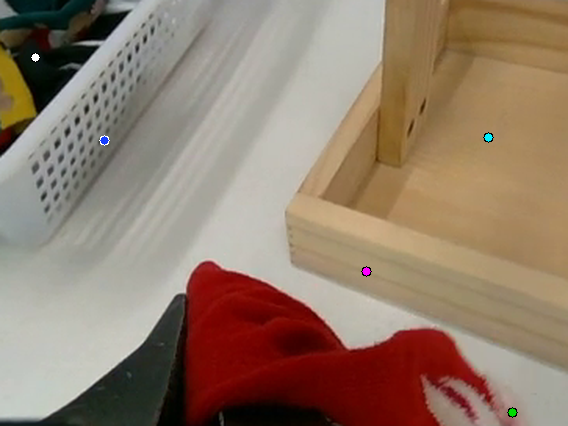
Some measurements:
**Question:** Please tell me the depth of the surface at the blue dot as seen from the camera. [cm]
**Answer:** roughly 41.0 cm

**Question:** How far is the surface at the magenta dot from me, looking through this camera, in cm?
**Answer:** roughly 33.5 cm

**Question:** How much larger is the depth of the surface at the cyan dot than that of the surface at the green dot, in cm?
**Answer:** roughly 11.3 cm

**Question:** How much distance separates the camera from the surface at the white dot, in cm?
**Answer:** roughly 40.5 cm

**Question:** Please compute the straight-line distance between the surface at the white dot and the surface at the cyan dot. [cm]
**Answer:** roughly 30.8 cm

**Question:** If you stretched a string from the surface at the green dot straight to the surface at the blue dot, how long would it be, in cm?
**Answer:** roughly 29.3 cm

